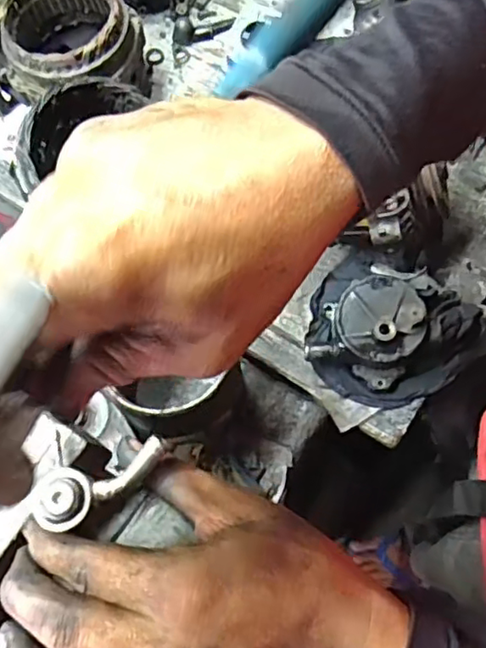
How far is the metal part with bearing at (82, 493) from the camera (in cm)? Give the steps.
Edges: (33, 520), (158, 438)
Actual size ≈ 6.9 cm
Size in the image = √((158 − 33)² + (520 − 438)²) = 149 px
Focal length ≈ 620 px
Distance = focal length × actual size / size in the image = 620 × 6.9 / 149 = 28.7 cm
